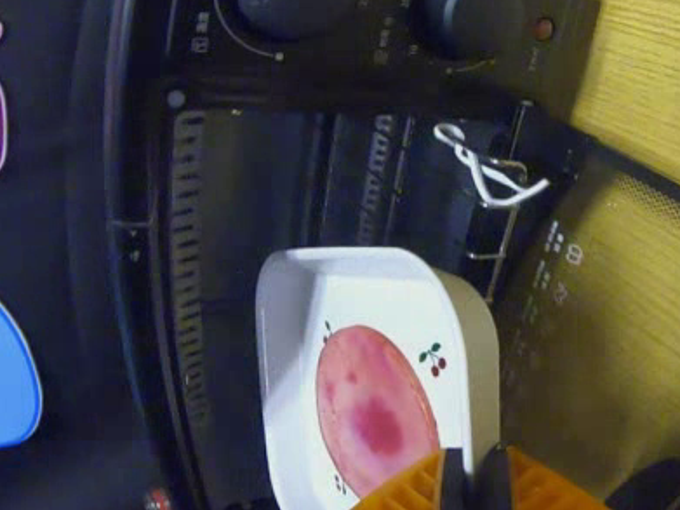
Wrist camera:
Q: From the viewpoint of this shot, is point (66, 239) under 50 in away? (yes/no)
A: Yes
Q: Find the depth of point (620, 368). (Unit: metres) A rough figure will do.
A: 0.23 m
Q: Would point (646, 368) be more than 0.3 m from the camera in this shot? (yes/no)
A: No
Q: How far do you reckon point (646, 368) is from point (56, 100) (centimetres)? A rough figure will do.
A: 61 cm
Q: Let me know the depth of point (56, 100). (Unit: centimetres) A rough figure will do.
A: 54 cm
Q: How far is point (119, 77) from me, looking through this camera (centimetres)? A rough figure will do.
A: 15 cm
